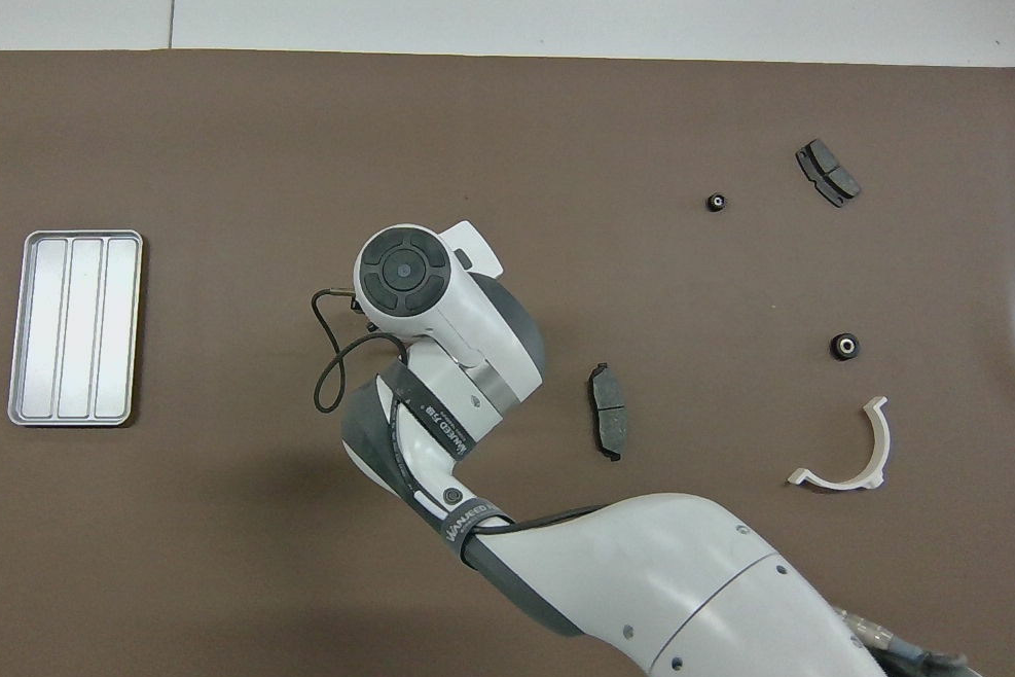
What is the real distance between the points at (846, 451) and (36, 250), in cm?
103.6
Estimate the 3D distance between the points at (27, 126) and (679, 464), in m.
0.940
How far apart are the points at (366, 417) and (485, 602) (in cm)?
39.8
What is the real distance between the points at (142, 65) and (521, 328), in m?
0.686
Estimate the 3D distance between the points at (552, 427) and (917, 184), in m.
0.570
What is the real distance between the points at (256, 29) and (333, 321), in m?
0.408
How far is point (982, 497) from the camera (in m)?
0.857
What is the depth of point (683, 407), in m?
0.870
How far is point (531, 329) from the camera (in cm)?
57.1
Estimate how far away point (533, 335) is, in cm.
57.0
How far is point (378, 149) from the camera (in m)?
0.916
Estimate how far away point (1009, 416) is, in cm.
86.8
